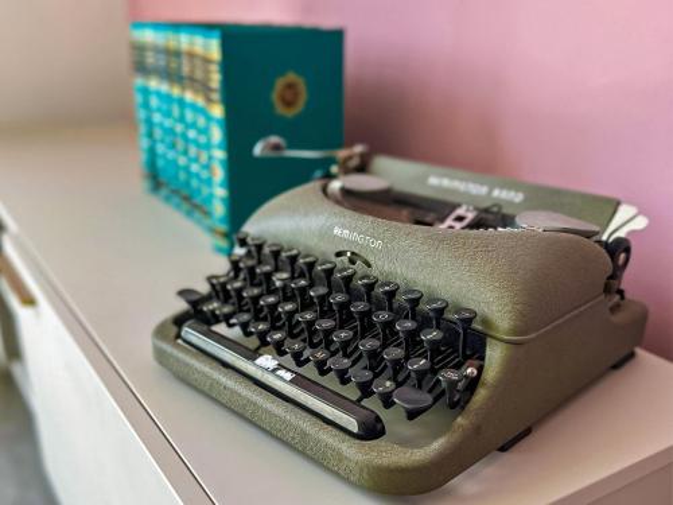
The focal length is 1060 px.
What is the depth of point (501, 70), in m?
0.987
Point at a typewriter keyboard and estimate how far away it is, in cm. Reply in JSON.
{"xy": [339, 341], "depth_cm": 71.5}
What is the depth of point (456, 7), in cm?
102.5
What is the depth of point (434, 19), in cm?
106.1
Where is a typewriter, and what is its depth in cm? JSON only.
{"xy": [411, 315], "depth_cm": 71.3}
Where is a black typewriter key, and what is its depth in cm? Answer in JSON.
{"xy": [463, 327], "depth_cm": 68.5}
